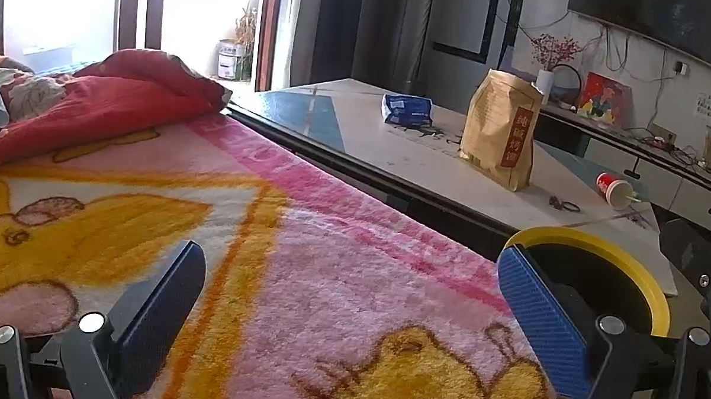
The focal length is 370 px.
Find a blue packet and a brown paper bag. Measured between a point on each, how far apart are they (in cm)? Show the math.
Blue packet: at (407, 109), depth ≈ 112.8 cm
Brown paper bag: at (501, 134), depth ≈ 79.5 cm
Gap across the image ≈ 19.4 cm
Depth gap = 112.8 − 79.5 = 33.3 cm
Total distance = √(gap across the image² + depth gap²) = √(19.4² + 33.3²) = 38.5 cm
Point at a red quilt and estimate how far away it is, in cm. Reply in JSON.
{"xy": [119, 101], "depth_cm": 44.5}
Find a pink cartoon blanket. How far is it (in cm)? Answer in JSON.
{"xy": [237, 291], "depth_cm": 24.7}
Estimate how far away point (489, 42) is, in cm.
228.4
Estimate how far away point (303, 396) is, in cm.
17.7
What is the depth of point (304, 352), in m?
0.208
